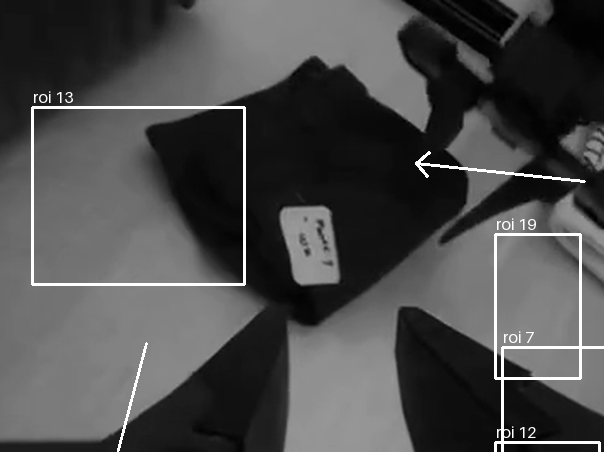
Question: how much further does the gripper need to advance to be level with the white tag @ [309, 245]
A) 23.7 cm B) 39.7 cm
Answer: A

